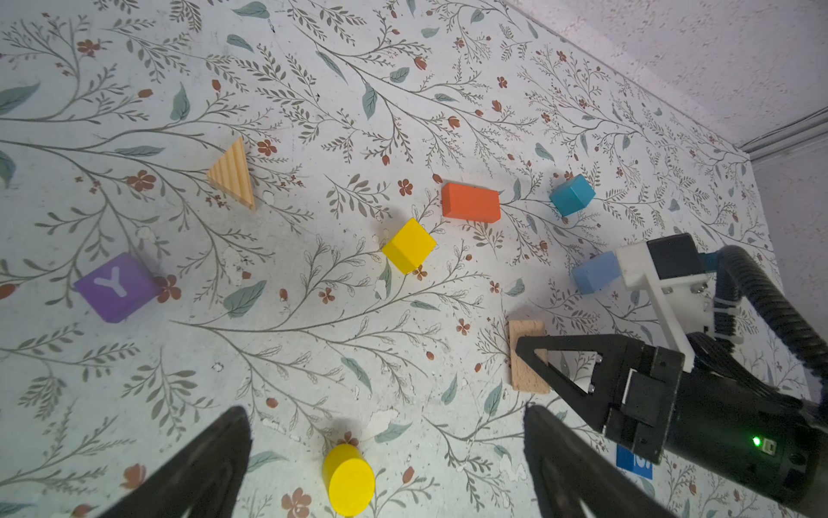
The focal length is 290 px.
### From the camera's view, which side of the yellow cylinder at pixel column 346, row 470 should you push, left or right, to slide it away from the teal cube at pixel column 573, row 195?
Right.

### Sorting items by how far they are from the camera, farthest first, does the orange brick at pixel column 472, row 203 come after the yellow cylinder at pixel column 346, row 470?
No.

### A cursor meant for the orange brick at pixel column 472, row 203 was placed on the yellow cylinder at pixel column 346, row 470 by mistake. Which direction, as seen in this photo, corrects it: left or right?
Right.

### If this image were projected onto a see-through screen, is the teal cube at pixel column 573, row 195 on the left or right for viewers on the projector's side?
Right.

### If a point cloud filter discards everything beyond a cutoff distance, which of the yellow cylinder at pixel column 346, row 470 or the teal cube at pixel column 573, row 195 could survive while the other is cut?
The yellow cylinder.

